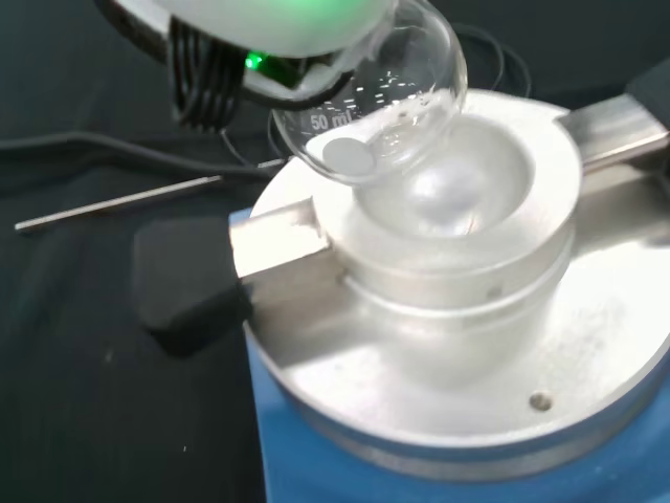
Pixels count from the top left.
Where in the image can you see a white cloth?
Not in the image.
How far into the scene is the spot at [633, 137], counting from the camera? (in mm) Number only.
190
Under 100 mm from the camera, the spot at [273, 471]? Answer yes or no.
No.
